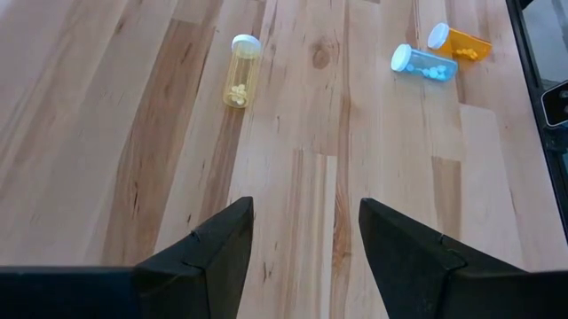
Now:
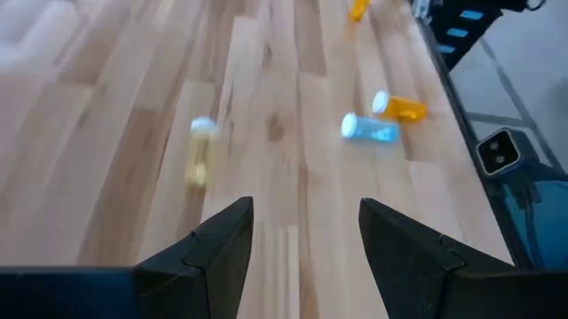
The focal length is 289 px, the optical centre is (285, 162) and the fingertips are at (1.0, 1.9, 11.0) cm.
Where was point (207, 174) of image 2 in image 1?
[247, 95]
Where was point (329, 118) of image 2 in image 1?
[378, 49]
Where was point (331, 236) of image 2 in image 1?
[370, 170]
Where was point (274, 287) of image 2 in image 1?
[309, 211]
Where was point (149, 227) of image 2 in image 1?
[188, 141]
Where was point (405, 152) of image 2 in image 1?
[458, 94]
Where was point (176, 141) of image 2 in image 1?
[216, 57]
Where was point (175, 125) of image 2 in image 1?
[215, 41]
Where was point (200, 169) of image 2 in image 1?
[239, 90]
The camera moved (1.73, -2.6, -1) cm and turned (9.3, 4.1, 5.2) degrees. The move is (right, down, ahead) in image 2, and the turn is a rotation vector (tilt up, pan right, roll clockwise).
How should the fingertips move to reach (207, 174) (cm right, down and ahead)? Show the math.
Same point in image 1: (247, 95)
Lens distortion: small
With the camera's turn undone = (247, 95) rotated by (-9.3, -4.1, -5.2) degrees = (223, 147)
Disparity in y = 147 - 174 = -27 px
Pixels from centre = 147 - 162 = -15 px
Depth = (focal length * move down - pixels from centre * move ahead) / disparity = (289 * (-2.6) - (-15) * (-1)) / (-27) = (-751.4 - 15) / (-27) = -766.4 / (-27) = 28.4 cm
Right of the camera = (x - centre x) * depth / focal length = (207 - 285) * 28.4 / 289 = -7.7 cm
Down from the camera = (y - centre y) * depth / focal length = (174 - 162) * 28.4 / 289 = 1.2 cm
From the fingertips = (right, down, depth) - fingertips = (-7.7, 1.2, 28.4) - (1.0, 1.9, 11.0) = (-8.7, -0.7, 17.4) cm
Is that point where the fingertips would close? no
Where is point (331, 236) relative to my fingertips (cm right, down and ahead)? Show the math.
Same point in image 1: (370, 170)
Lens distortion: small
With the camera's turn undone = (370, 170) rotated by (-9.3, -4.1, -5.2) degrees = (352, 210)
Disparity in y = 210 - 236 = -26 px
Pixels from centre = 210 - 162 = 48 px
Depth = (focal length * move down - pixels from centre * move ahead) / disparity = (289 * (-2.6) - 48 * (-1)) / (-26) = (-751.4 - (-48)) / (-26) = -703.4 / (-26) = 27.1 cm
Right of the camera = (x - centre x) * depth / focal length = (331 - 285) * 27.1 / 289 = 4.3 cm
Down from the camera = (y - centre y) * depth / focal length = (236 - 162) * 27.1 / 289 = 6.9 cm
From the fingertips = (right, down, depth) - fingertips = (4.3, 6.9, 27.1) - (1.0, 1.9, 11.0) = (3.3, 5.0, 16.1) cm
Is that point where the fingertips would close? no
